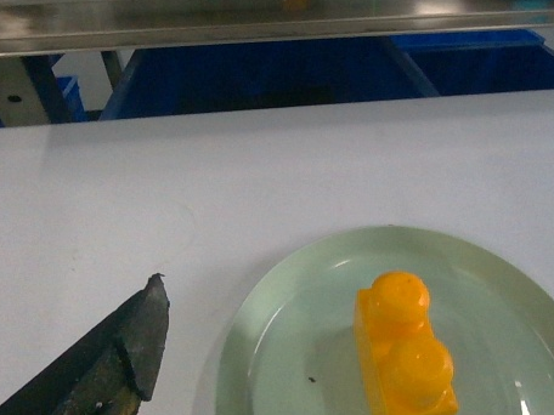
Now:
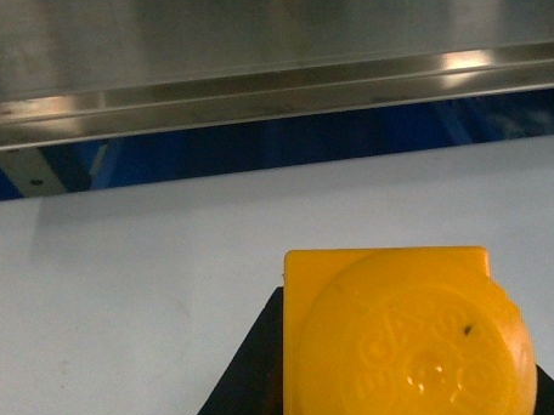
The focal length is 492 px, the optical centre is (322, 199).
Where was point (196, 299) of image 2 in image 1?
[201, 203]
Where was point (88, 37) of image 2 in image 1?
out of view
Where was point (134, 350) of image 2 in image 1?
[142, 241]
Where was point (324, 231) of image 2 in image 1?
[319, 154]
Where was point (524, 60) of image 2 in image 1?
[496, 2]
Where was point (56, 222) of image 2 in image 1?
[66, 144]
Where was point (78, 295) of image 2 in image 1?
[88, 199]
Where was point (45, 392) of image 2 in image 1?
[57, 273]
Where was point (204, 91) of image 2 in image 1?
[219, 9]
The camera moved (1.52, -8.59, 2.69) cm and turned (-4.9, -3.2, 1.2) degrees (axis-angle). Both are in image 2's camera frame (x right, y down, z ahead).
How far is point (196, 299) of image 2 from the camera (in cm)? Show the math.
Match in image 1: (201, 203)
Lens distortion: small
With the camera's turn undone = (201, 203) rotated by (4.9, 3.2, -1.2) degrees = (229, 163)
Shift in y = 163 - 299 = -136 px
Pixels from centre = 163 - 199 = -36 px
Depth = (focal length × move down - pixels from centre × move ahead) / shift = (492 × (-8.59) - (-36) × 2.69) / (-136) = (-4226.28 - (-96.84)) / (-136) = -4129.44 / (-136) = 30.4 cm
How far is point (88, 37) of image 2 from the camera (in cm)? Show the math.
Match in image 1: out of view, so can't triangulate
Estimated depth ≈ 23.9 cm
